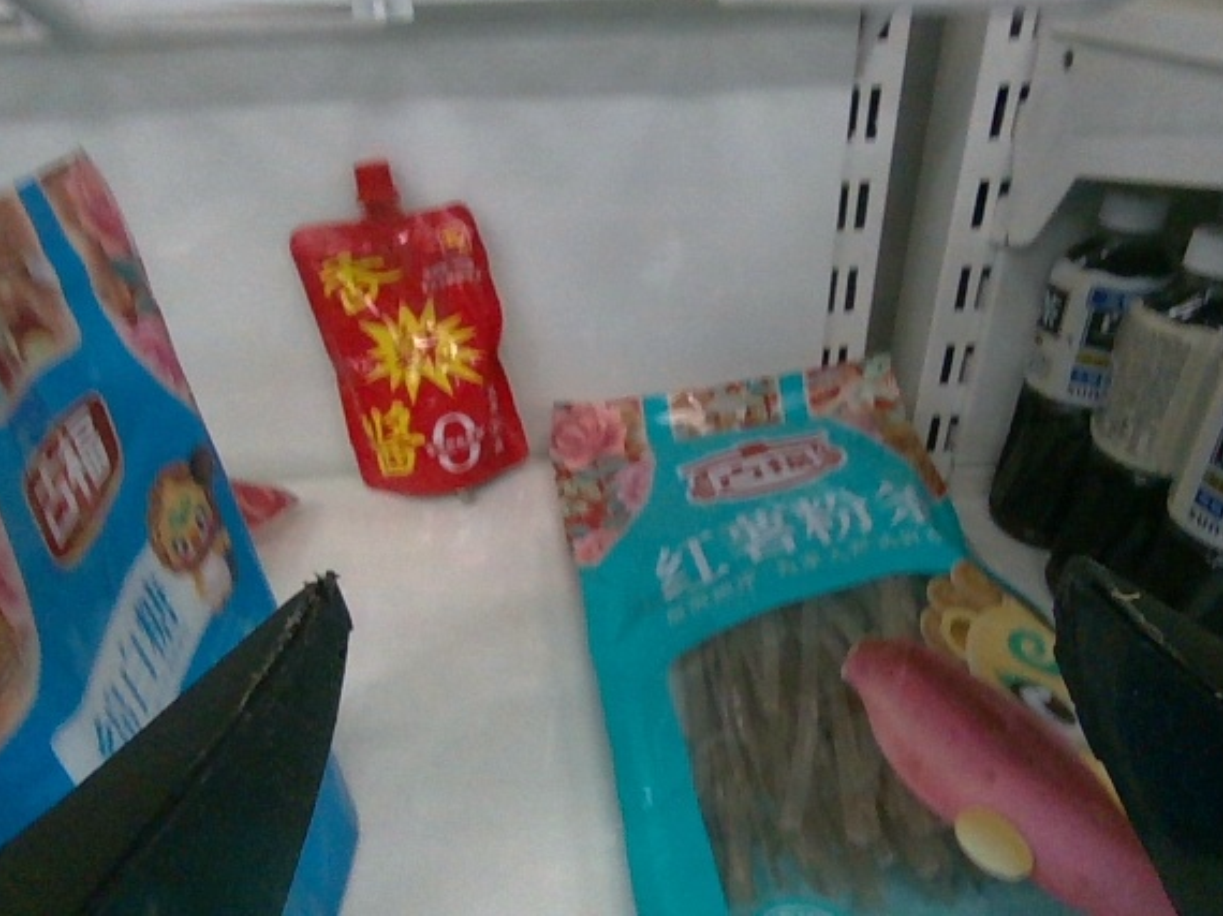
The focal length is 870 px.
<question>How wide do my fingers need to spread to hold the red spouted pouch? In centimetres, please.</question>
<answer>About 9.2 centimeters.</answer>
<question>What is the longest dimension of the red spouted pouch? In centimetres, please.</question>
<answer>About 17.4 centimeters.</answer>
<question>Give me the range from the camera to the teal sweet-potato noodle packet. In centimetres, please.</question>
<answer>About 32.0 centimeters.</answer>
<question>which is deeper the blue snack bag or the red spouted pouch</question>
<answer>The red spouted pouch.</answer>
